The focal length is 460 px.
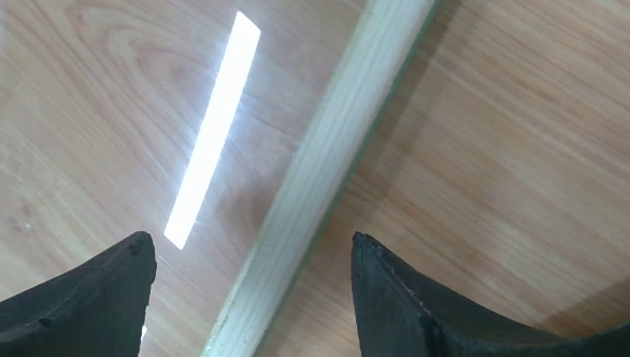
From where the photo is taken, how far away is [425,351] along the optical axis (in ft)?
0.257

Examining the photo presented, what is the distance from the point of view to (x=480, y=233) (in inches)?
6.23

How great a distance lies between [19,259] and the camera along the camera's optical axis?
0.678 feet

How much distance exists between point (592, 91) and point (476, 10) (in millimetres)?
42

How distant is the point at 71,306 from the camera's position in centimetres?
8.2

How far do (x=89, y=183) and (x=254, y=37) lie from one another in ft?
0.315

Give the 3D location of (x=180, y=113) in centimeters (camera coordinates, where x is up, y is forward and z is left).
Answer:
(2.5, 17.7, 5.3)

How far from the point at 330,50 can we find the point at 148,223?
0.101 meters

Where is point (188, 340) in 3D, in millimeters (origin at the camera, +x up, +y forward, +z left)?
(-69, 191, 54)

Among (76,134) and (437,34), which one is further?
(76,134)

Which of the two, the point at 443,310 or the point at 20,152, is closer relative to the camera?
the point at 443,310

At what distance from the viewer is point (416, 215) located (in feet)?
0.532

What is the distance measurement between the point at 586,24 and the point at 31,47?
207mm

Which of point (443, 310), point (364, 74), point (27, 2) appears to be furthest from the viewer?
point (27, 2)

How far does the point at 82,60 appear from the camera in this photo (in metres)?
0.183

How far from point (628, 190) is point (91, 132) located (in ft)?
0.635

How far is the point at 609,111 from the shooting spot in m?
0.145

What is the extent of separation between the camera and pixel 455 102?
154mm

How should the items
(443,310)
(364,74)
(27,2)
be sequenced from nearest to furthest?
1. (443,310)
2. (364,74)
3. (27,2)

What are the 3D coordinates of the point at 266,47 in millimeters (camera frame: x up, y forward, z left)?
(47, 165, 18)

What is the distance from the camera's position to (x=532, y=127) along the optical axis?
5.92 inches

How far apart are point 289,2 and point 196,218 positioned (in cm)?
8.9

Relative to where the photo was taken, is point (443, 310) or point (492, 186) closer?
point (443, 310)
